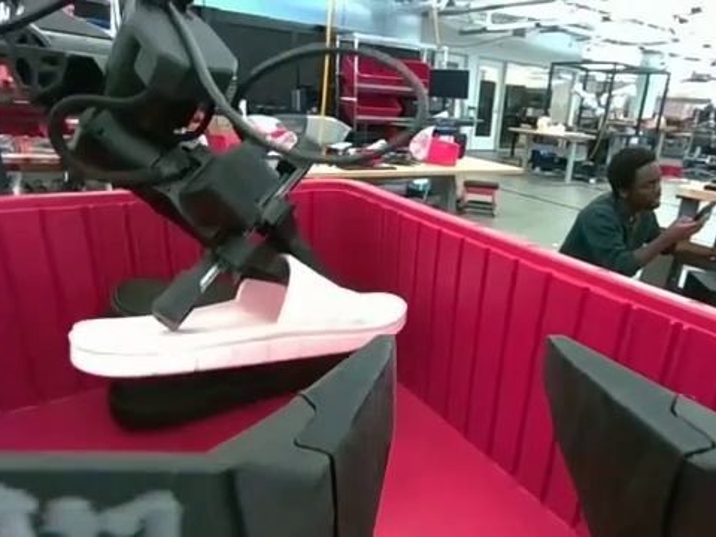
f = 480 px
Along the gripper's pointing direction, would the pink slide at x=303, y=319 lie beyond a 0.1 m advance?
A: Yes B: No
A
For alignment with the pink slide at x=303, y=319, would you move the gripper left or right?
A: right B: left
B
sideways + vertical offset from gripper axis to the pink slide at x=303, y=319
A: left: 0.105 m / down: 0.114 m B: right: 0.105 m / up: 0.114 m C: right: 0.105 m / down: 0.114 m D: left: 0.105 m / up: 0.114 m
A
